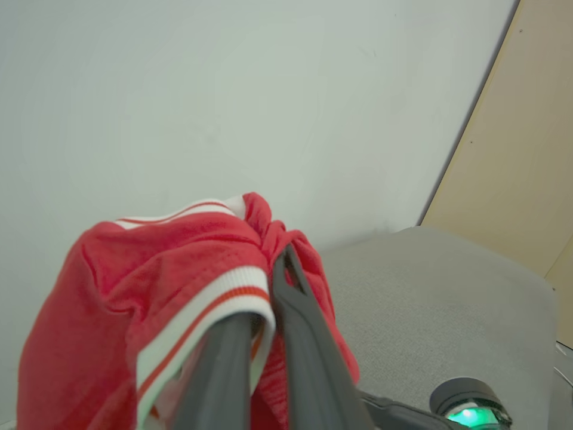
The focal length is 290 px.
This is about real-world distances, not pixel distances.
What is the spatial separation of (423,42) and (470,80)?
0.31 metres

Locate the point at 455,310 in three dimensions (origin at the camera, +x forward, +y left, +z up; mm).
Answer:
(674, -379, -215)

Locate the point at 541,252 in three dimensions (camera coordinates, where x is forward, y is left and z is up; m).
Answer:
(1.088, -0.909, -0.136)

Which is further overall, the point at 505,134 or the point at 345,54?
the point at 505,134

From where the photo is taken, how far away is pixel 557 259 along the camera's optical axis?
1.07 m

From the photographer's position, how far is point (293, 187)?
773mm

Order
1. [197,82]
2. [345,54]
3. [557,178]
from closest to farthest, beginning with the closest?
[197,82], [345,54], [557,178]

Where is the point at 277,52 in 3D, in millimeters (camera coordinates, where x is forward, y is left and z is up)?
(574, 17, 315)

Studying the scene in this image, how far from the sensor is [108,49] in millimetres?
371

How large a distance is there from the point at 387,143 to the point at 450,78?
0.37 meters

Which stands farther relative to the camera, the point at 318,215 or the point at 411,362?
the point at 318,215

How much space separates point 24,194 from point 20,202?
1.1 centimetres

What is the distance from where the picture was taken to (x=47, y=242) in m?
0.40

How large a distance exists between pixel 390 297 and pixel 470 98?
89.4 cm

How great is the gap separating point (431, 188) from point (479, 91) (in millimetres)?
404

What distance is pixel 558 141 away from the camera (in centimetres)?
100.8

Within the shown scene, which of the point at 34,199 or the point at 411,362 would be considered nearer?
the point at 34,199

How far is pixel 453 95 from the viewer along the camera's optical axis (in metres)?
1.18

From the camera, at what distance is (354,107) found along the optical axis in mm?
826

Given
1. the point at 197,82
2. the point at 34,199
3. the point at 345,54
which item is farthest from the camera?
the point at 345,54

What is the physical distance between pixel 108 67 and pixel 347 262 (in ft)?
2.12

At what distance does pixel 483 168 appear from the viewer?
45.61 inches

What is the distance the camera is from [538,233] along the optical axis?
42.72 inches
